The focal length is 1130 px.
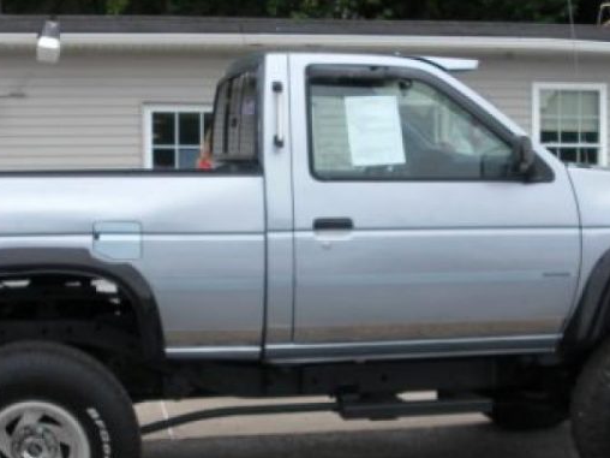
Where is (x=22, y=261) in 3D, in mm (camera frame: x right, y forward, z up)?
(-1229, 4882, -141)

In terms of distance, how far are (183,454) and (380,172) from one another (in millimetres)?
2482

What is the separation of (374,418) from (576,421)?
99 cm

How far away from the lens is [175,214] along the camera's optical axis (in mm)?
5096

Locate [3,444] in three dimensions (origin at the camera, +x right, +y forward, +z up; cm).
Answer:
(-134, 495, -95)

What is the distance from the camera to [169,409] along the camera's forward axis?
8.08 meters

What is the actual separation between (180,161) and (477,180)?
7785mm

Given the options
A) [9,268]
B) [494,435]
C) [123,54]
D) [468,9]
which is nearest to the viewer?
[9,268]

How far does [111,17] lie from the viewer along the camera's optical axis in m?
12.6

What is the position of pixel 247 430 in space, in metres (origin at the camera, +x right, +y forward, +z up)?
(-0.38, 7.46, -1.34)

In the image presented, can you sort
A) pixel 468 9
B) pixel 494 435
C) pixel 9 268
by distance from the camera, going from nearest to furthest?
1. pixel 9 268
2. pixel 494 435
3. pixel 468 9

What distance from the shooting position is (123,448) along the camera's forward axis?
16.1 ft

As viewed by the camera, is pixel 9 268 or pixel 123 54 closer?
pixel 9 268

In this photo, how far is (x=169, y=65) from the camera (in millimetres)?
12791

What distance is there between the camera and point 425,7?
823 inches

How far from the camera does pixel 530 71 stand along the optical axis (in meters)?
13.4

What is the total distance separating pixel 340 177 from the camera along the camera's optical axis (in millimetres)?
5315

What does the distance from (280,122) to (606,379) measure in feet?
6.53

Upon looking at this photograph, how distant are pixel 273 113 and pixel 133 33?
24.1 ft

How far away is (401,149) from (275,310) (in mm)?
998

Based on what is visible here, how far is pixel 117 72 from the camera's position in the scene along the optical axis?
12.7 m

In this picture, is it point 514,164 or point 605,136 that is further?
point 605,136
